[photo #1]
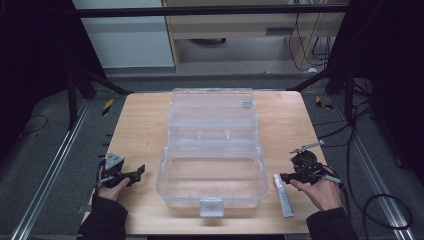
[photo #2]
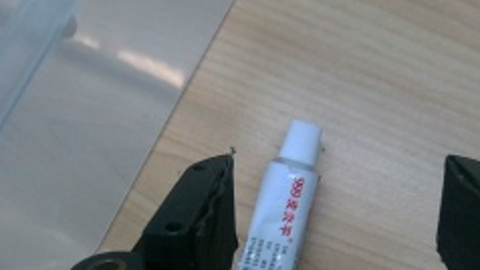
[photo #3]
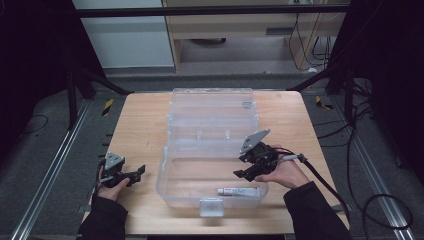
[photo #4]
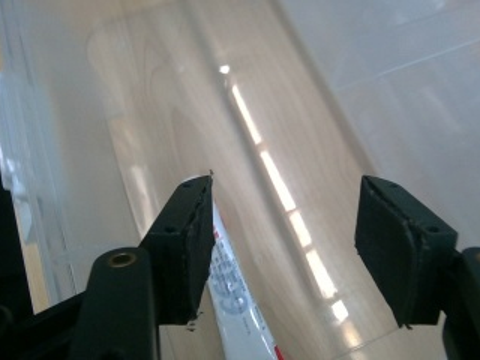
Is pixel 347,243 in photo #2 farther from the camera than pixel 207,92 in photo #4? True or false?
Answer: false
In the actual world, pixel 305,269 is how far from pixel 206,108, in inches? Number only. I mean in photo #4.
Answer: 5.4
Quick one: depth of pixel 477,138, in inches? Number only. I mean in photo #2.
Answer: 6.7
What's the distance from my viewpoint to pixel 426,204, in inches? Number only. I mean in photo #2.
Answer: 6.6
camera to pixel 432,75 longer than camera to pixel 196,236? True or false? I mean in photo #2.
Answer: true
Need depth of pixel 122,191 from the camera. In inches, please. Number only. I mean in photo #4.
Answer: 9.1
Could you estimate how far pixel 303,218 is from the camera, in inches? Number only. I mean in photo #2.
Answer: 6.3
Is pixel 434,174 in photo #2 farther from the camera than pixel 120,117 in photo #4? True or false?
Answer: false
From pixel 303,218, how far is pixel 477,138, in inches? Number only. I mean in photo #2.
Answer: 3.2
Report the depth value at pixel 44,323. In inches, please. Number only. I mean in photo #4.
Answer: 2.5
